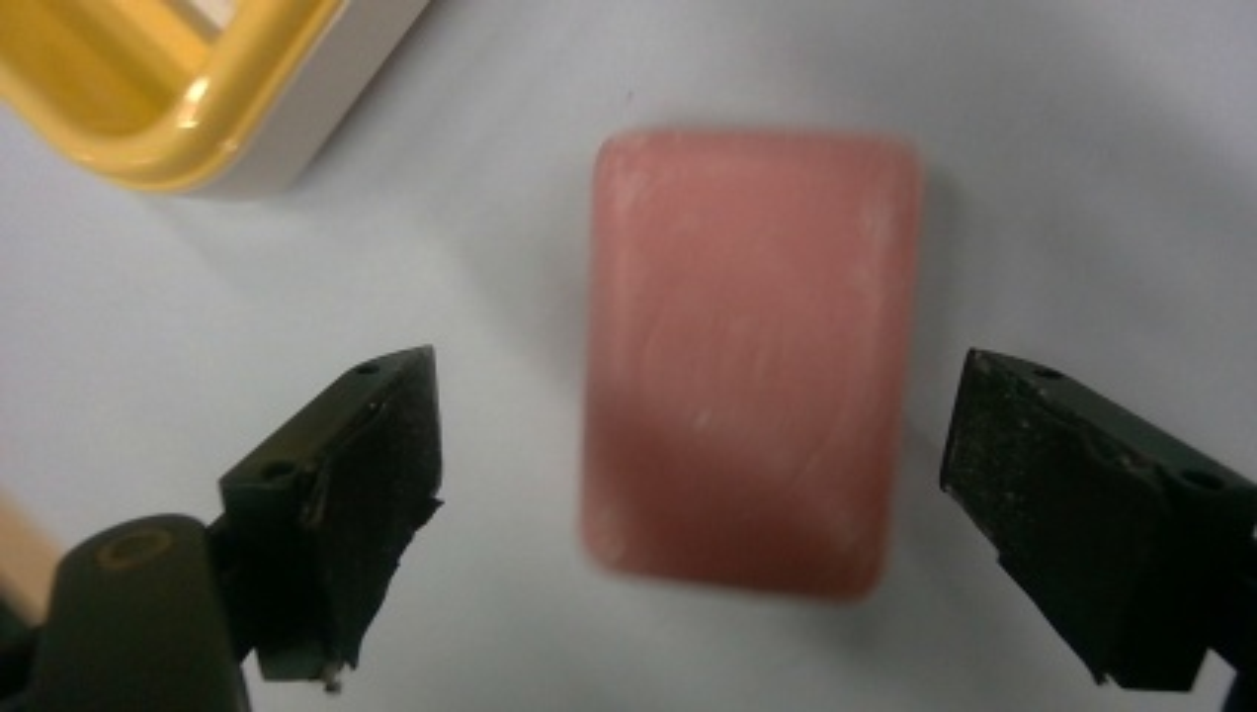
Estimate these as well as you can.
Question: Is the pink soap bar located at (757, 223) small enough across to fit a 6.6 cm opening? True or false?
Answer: true

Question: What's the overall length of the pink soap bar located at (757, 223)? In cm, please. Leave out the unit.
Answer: 7

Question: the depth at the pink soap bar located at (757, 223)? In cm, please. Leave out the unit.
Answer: 10

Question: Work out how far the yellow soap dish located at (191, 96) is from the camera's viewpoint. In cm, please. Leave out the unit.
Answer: 10

